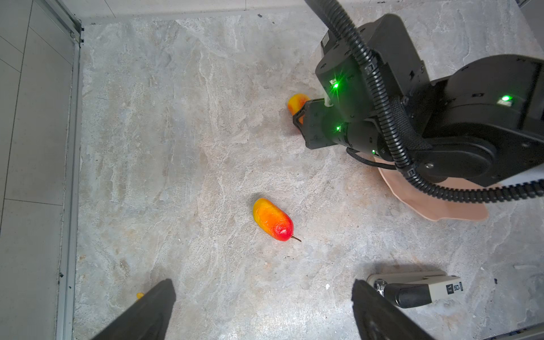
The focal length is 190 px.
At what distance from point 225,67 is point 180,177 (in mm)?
241

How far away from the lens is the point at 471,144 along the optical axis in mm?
135

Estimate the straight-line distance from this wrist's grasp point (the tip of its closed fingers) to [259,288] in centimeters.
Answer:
28.0

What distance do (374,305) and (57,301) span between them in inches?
19.78

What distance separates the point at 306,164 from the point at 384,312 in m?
0.32

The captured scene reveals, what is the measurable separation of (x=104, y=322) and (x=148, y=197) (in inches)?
8.11

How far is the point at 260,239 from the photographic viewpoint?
35.3 cm

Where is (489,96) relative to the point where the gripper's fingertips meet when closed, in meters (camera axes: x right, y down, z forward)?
(0.156, -0.102, 0.038)

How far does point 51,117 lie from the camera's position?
358 mm

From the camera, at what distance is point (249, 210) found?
1.192 ft

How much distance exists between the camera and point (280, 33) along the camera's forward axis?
17.38 inches

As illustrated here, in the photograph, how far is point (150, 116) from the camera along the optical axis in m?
0.38

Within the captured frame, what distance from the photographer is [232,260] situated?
1.128ft

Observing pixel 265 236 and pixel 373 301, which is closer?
pixel 373 301

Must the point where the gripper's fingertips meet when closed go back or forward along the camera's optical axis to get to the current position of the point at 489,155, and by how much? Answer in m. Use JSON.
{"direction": "forward", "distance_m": 0.037}

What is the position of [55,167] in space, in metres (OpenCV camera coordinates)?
(-0.391, -0.014, 0.354)

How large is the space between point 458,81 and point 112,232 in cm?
50.5

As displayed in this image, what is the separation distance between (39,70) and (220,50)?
0.33 m

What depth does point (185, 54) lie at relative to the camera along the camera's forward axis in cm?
41.5

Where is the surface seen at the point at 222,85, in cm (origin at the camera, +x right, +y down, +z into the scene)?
(-9.2, -17.6, 40.5)

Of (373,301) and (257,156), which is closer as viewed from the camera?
(373,301)

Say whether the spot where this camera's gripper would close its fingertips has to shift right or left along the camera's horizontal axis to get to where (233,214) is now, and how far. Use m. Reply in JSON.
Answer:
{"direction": "left", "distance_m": 0.061}

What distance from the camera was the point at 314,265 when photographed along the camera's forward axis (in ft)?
1.15

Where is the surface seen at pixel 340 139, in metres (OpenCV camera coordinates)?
(0.099, -0.043, 0.255)
